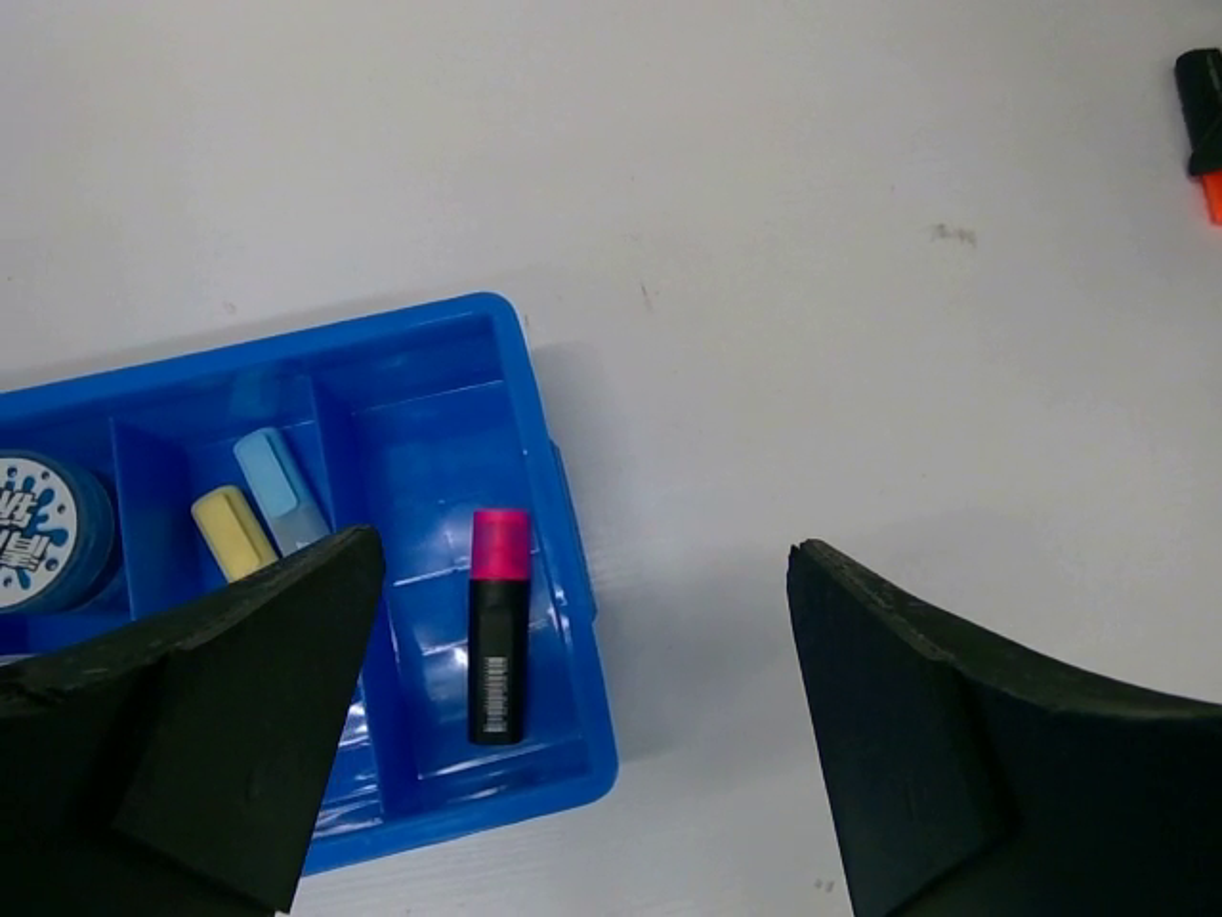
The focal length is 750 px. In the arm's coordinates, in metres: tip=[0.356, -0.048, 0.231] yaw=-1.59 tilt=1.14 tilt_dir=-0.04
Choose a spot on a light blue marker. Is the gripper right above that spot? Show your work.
Light blue marker: pixel (277, 486)
Going straight down, the gripper lands at: (577, 602)
Offset right in the image ≈ -0.140 m
Offset up in the image ≈ 0.055 m
Image right, in the arm's axes = (cos(yaw), sin(yaw)) = (cos(-1.59), sin(-1.59)) = (-0.019, -1.000)
Image up, in the arm's axes = (-sin(yaw), cos(yaw)) = (1.000, -0.019)
Move = offset right * image right + offset up * image up = -0.140 * (-0.019, -1.000) + 0.055 * (1.000, -0.019) = (0.058, 0.139) m
Target = tip + move = (0.356, -0.048) + (0.058, 0.139) = (0.414, 0.091) m
Length of the move = sqrt(0.058^2 + 0.139^2) = 0.151 m
Lined up (within 0.02 m)? 0.151 >= 0.02, so no
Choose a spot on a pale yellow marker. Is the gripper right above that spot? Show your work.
Pale yellow marker: pixel (239, 545)
Going straight down, the gripper lands at: (577, 602)
Offset right in the image ≈ -0.155 m
Offset up in the image ≈ 0.027 m
Image right, in the arm's axes = (cos(yaw), sin(yaw)) = (cos(-1.59), sin(-1.59)) = (-0.019, -1.000)
Image up, in the arm's axes = (-sin(yaw), cos(yaw)) = (1.000, -0.019)
Move = offset right * image right + offset up * image up = -0.155 * (-0.019, -1.000) + 0.027 * (1.000, -0.019) = (0.030, 0.154) m
Target = tip + move = (0.356, -0.048) + (0.030, 0.154) = (0.386, 0.106) m
Length of the move = sqrt(0.030^2 + 0.154^2) = 0.157 m
Lined up (within 0.02 m)? 0.157 >= 0.02, so no
